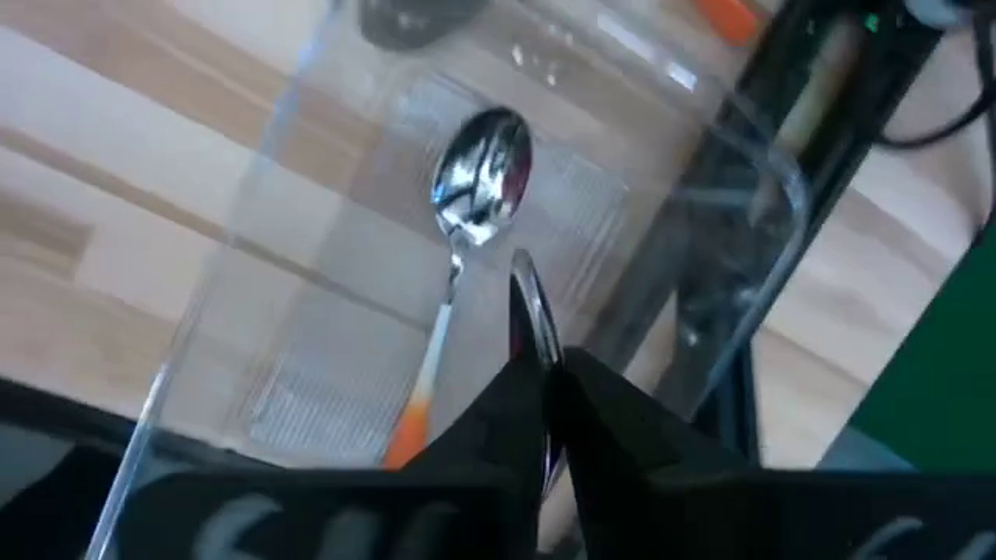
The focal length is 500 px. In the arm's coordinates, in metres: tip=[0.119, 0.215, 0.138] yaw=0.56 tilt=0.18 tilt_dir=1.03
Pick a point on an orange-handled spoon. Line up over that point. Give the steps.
Orange-handled spoon: pixel (469, 218)
Where the gripper would land: (480, 245)
Gap right in the picture: about -0.005 m
Gap up in the picture: about 0.013 m
Picture right, in the arm's axes = (cos(yaw), sin(yaw)) = (cos(0.56), sin(0.56)) = (0.847, 0.531)
Picture up, in the arm's axes = (-sin(yaw), cos(yaw)) = (-0.531, 0.847)
Move = gap right * picture right + gap up * picture up = -0.005 * (0.847, 0.531) + 0.013 * (-0.531, 0.847) = (-0.011, 0.008) m
Target = tip + move = (0.119, 0.215) + (-0.011, 0.008) = (0.108, 0.223) m
Distance to move = sqrt((-0.011)^2 + 0.008^2) = 0.014 m
Lined up to begin with (within 0.02 m)? 0.014 < 0.02, so yes
